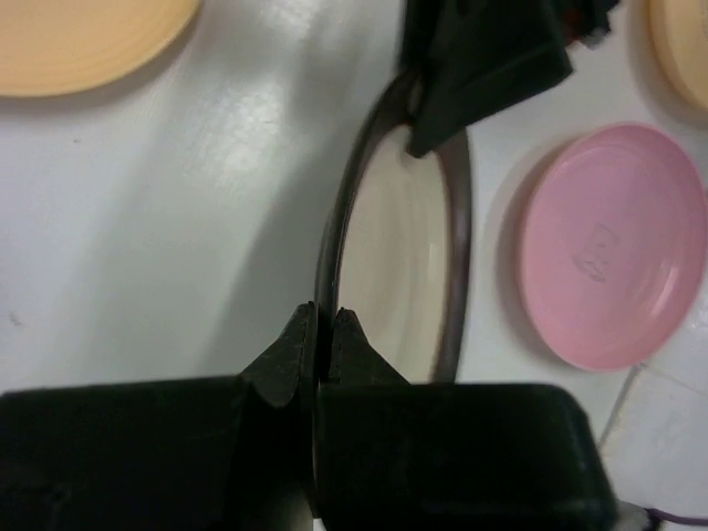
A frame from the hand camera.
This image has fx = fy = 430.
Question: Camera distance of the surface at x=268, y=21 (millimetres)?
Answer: 258 millimetres

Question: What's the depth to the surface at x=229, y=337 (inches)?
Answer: 10.8 inches

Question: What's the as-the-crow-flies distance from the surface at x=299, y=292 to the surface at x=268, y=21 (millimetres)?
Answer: 167 millimetres

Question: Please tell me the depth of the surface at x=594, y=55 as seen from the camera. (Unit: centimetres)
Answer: 33.5 centimetres

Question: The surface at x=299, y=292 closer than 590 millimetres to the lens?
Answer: Yes

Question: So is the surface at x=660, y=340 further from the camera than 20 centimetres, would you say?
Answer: Yes

